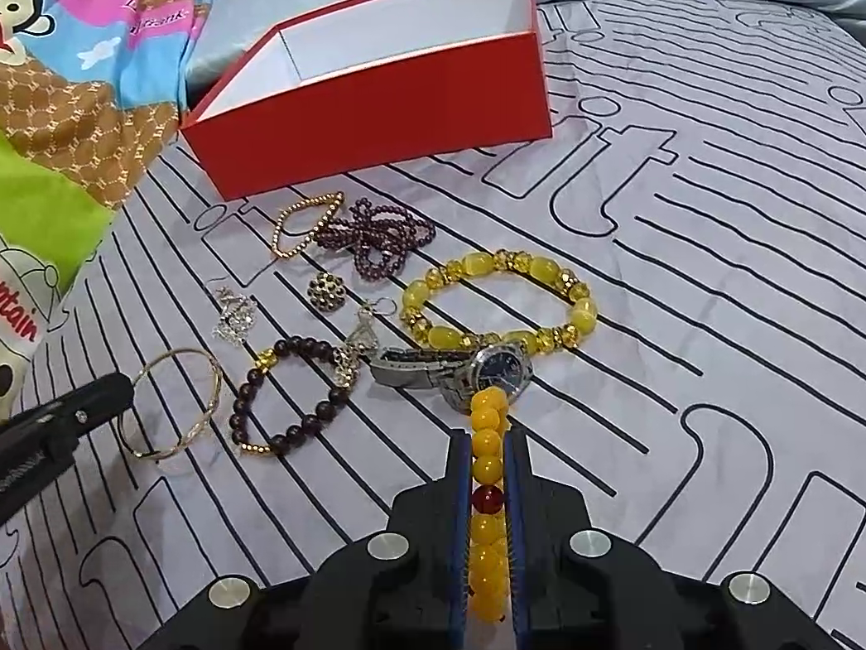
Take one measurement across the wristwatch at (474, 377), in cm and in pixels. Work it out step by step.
Physical size ≈ 6.3 cm
Endpoints: (376, 382), (531, 375)
Size in the image = √((531 − 376)² + (382 − 375)²) = 155 px
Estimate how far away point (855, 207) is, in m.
0.21
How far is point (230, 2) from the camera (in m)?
0.64
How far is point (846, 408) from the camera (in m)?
0.16
